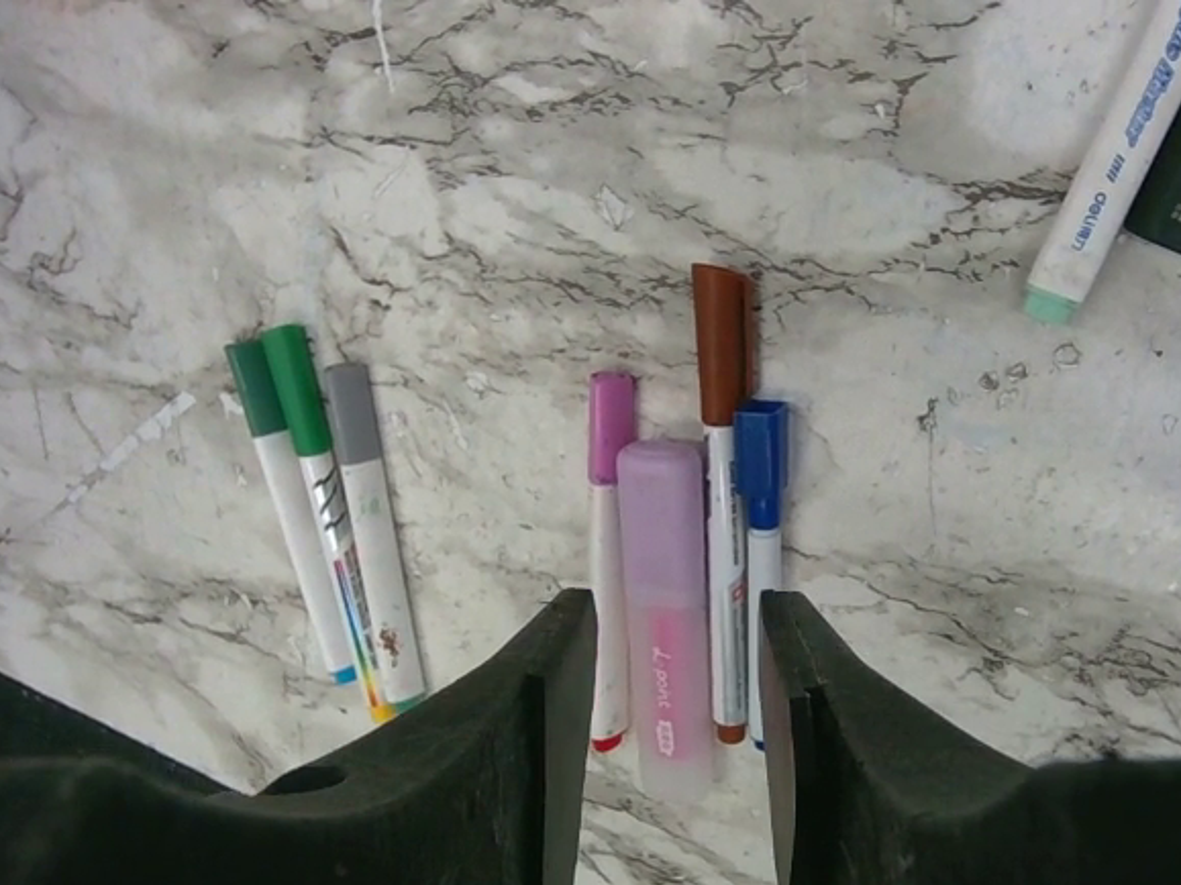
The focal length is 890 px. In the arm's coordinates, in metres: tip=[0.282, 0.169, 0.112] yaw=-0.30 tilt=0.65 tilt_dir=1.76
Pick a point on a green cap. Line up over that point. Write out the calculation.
Green cap: at (284, 337)
Where the gripper would land: (814, 454)
Offset right in the image: about -0.165 m
Offset up in the image: about 0.025 m
Image right, in the arm's axes = (cos(yaw), sin(yaw)) = (cos(-0.30), sin(-0.30)) = (0.955, -0.296)
Image up, in the arm's axes = (-sin(yaw), cos(yaw)) = (0.296, 0.955)
Move = offset right * image right + offset up * image up = -0.165 * (0.955, -0.296) + 0.025 * (0.296, 0.955) = (-0.150, 0.073) m
Target = tip + move = (0.282, 0.169) + (-0.150, 0.073) = (0.132, 0.242) m
Length of the move = sqrt((-0.150)^2 + 0.073^2) = 0.167 m
Lined up before the move (within 0.02 m)? 0.167 >= 0.02, so no
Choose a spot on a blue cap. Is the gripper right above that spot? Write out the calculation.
Blue cap: at (765, 417)
Where the gripper would land: (814, 454)
Offset right in the image: about -0.010 m
Offset up in the image: about 0.013 m
Image right, in the arm's axes = (cos(yaw), sin(yaw)) = (cos(-0.30), sin(-0.30)) = (0.955, -0.296)
Image up, in the arm's axes = (-sin(yaw), cos(yaw)) = (0.296, 0.955)
Move = offset right * image right + offset up * image up = -0.010 * (0.955, -0.296) + 0.013 * (0.296, 0.955) = (-0.006, 0.015) m
Target = tip + move = (0.282, 0.169) + (-0.006, 0.015) = (0.276, 0.184) m
Length of the move = sqrt((-0.006)^2 + 0.015^2) = 0.016 m
Lined up (within 0.02 m)? 0.016 < 0.02, so yes
